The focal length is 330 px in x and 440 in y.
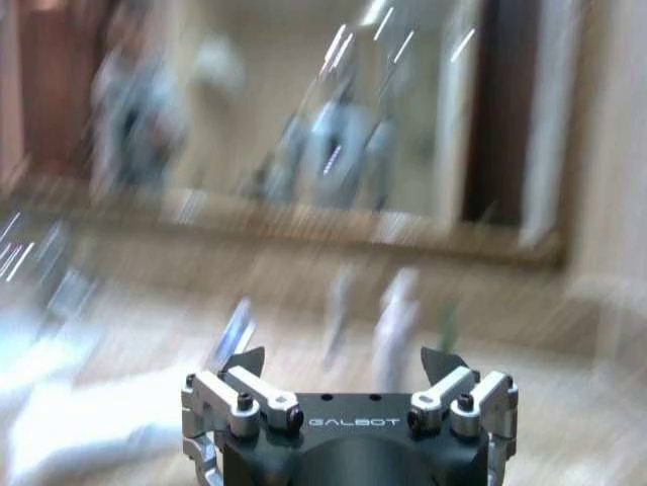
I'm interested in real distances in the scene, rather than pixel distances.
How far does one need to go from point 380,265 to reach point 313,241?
143mm

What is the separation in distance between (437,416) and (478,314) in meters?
0.597

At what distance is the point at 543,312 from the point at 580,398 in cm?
15.1

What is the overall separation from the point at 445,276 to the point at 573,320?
25.2cm

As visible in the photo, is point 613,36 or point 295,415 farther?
point 613,36

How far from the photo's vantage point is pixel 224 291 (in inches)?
28.38

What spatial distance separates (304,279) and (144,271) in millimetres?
370

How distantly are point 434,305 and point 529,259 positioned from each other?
192 millimetres

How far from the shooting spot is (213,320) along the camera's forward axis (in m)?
0.680

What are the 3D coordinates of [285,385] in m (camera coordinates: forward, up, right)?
(0.482, -0.150, -0.061)

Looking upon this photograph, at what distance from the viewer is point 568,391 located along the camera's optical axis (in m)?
0.538

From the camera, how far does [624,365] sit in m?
0.577

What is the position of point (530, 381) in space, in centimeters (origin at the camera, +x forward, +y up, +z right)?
(55.4, -16.8, 34.5)

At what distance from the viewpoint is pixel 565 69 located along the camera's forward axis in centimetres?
60.5

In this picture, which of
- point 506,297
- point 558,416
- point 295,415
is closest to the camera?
point 295,415

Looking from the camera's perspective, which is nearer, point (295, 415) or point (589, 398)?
point (295, 415)

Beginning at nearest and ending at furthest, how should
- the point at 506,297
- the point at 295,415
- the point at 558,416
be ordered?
the point at 295,415 → the point at 558,416 → the point at 506,297

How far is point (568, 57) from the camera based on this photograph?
1.972 feet

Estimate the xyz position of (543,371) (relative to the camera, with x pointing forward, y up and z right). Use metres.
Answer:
(0.597, -0.167, 0.395)

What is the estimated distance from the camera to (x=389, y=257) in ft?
2.210

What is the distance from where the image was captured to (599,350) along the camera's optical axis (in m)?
0.634

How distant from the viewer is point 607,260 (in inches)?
24.91
